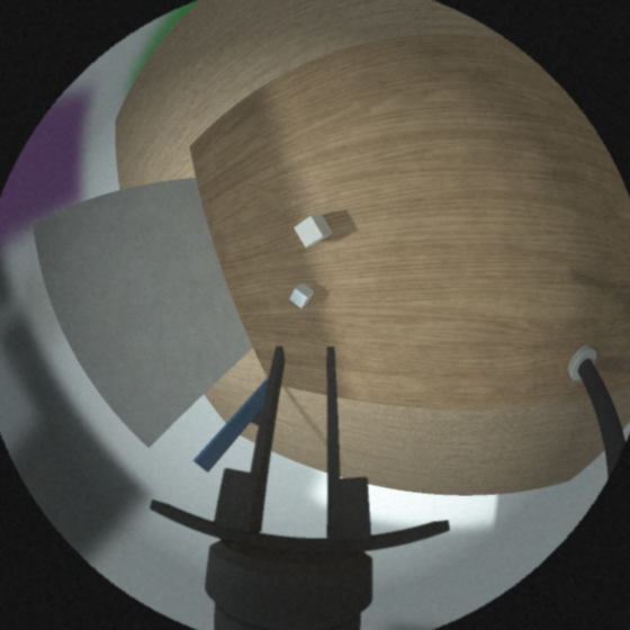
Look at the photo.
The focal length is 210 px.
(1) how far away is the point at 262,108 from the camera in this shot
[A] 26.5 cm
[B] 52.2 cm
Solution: A
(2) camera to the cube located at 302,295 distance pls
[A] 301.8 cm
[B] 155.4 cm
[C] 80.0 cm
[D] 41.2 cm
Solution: D
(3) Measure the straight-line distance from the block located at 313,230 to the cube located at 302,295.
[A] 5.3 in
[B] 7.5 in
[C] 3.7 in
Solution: A
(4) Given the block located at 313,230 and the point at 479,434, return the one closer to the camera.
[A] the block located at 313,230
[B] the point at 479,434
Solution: A
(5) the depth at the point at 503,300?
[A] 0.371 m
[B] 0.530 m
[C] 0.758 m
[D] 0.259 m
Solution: D
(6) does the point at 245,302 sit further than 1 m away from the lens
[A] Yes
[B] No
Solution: B
